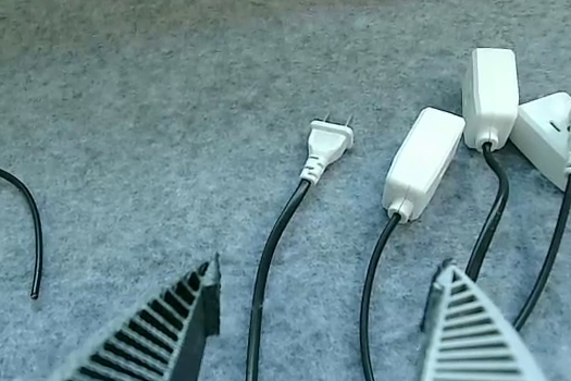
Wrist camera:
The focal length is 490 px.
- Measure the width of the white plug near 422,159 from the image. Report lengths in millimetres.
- The estimated width of the white plug near 422,159 is 21 mm.
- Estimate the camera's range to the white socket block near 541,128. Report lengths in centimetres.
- In this image, the depth of the white socket block near 541,128 is roughly 23.1 cm.
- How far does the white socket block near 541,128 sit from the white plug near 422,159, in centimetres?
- A straight line from the white plug near 422,159 to the white socket block near 541,128 would be 6.3 cm long.
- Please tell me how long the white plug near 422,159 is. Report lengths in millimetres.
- The longest visible dimension of the white plug near 422,159 is 55 mm.
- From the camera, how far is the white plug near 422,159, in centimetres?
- Measured from the camera, the white plug near 422,159 is 21.9 cm away.
